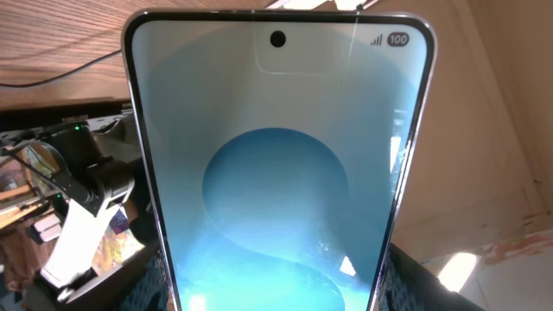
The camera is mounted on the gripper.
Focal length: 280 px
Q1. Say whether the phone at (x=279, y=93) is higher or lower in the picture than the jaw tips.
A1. Higher.

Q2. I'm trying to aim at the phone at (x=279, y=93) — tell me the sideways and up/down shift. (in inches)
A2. Right: 0 in / up: 2 in.

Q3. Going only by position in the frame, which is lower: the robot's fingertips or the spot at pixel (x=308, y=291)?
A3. The spot at pixel (x=308, y=291).

